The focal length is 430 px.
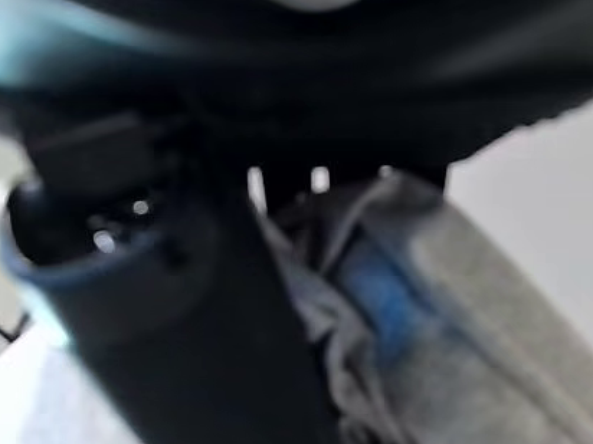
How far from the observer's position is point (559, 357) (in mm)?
77

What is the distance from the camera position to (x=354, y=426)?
0.250ft

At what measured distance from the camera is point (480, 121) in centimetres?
6.4

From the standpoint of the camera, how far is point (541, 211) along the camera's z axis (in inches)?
18.89

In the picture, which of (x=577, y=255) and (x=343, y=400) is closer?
(x=343, y=400)

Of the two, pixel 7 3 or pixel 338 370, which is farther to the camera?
pixel 338 370

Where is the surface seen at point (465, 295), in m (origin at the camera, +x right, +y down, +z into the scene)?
(0.030, 0.013, 0.075)

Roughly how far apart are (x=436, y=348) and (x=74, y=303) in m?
0.06

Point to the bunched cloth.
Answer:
[482, 411]

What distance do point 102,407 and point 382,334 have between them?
0.05m

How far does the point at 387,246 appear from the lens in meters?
0.08

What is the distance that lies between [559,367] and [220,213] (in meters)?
0.07

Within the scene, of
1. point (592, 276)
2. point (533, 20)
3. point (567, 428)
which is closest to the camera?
point (533, 20)

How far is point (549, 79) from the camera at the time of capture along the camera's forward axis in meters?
0.06

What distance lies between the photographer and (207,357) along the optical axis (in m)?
0.06

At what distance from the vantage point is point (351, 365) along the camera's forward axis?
0.07 metres

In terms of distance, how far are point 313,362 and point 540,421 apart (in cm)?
4.3

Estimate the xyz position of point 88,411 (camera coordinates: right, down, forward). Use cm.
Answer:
(-3.9, 3.6, 8.4)
